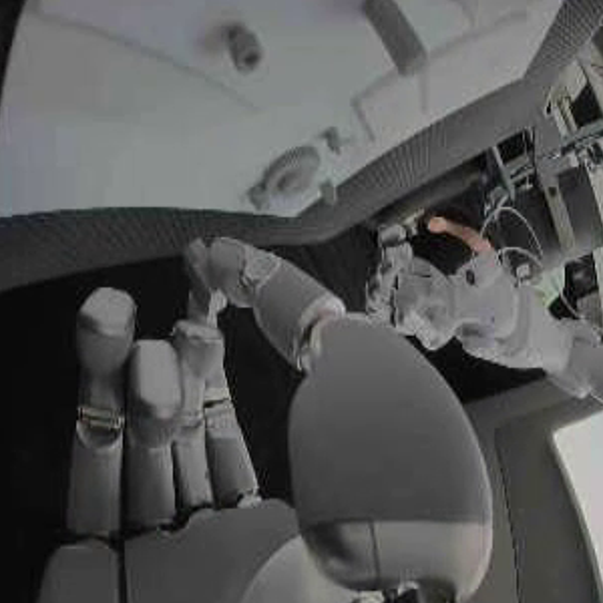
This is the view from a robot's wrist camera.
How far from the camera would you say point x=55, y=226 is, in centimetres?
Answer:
14.0 cm
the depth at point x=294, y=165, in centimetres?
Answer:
24.7 cm
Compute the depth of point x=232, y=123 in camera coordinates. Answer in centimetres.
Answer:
16.8 cm
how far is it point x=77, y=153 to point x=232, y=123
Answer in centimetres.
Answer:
9.9 cm
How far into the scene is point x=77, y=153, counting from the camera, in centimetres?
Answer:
10.7 cm
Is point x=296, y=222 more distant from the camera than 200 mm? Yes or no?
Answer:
yes
